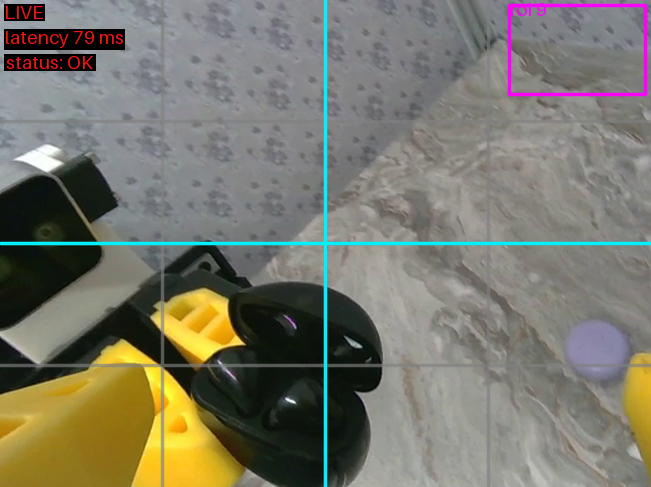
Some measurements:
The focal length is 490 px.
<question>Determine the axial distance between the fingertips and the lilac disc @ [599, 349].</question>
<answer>9 inches</answer>
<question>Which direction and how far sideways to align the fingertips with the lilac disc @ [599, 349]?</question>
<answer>right: 7 inches</answer>
